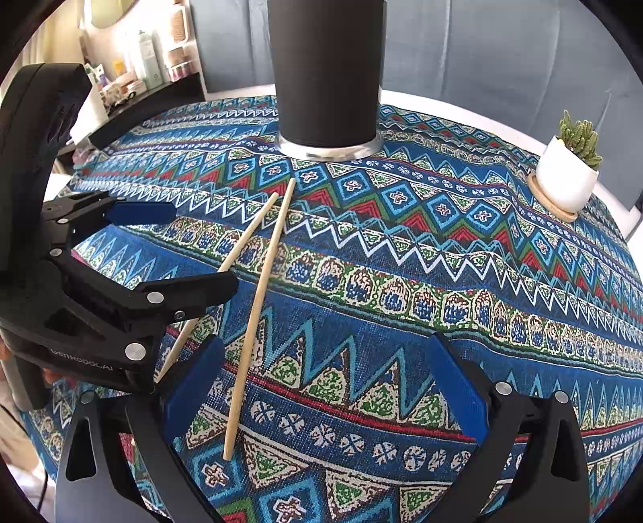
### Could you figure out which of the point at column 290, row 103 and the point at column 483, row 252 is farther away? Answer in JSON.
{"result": "point at column 290, row 103"}

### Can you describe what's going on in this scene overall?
A table or similar surface is covered with a blue patterned cloth, with two thin wooden sticks, a dark cylinder and a small potted succulent on it. Black gripper parts with blue pads reach in from the sides. Behind it are a grey panelled surface and a shelf with bottles and toiletries.

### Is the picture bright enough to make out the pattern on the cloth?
Yes, the scene is well lit and the cloth's pattern is clear.

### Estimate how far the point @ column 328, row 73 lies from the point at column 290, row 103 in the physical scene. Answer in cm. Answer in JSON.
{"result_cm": 4.8}

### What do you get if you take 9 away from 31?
22

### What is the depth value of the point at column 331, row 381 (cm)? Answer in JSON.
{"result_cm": 10.4}

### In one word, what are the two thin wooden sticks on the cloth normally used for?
Eating

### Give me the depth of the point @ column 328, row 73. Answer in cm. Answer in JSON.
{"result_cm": 15.0}

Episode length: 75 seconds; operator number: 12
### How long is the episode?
75 seconds

